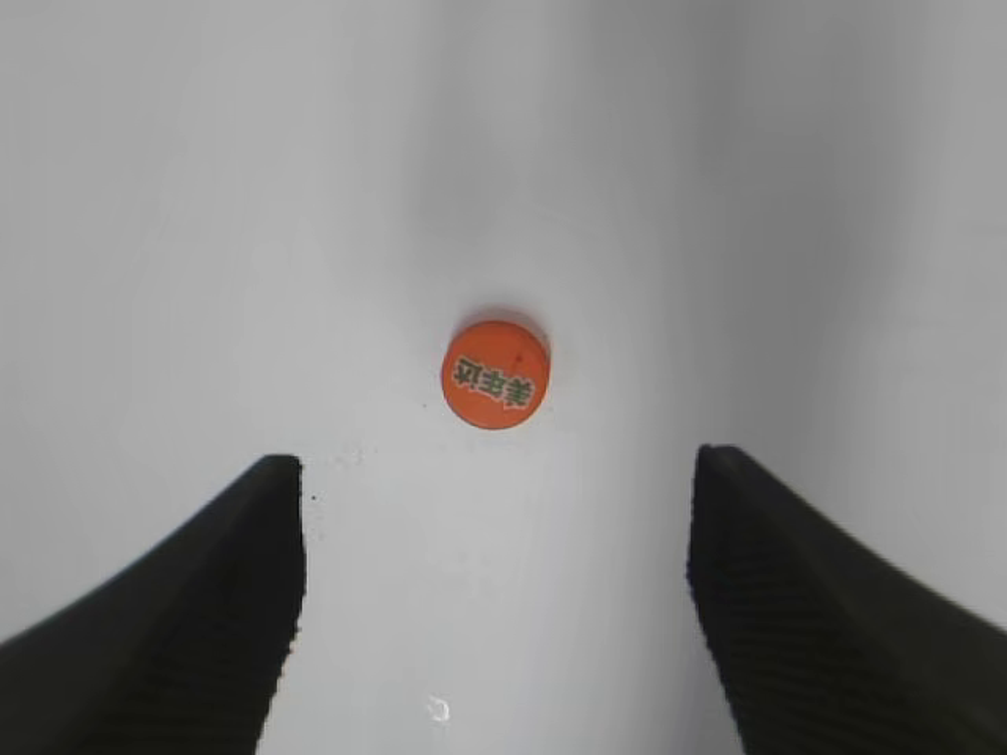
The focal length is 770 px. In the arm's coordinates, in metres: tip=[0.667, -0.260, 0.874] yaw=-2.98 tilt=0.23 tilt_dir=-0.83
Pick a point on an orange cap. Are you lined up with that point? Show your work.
Orange cap: pixel (494, 373)
Going straight down, the gripper lands at: (533, 373)
Error right in the image ≈ -0.010 m
Error up in the image ≈ 0.000 m
Image right, in the arm's axes = (cos(yaw), sin(yaw)) = (cos(-2.98), sin(-2.98)) = (-0.987, -0.161)
Image up, in the arm's axes = (-sin(yaw), cos(yaw)) = (0.161, -0.987)
Move = error right × image right + error up × image up = -0.010 × (-0.987, -0.161) + 0.000 × (0.161, -0.987) = (0.010, 0.002) m
Target = tip + move = (0.667, -0.260) + (0.010, 0.002) = (0.677, -0.258) m
Distance to move = √(0.010² + 0.002²) = 0.010 m
Lined up (within 0.02 m)? 0.010 < 0.02, so yes
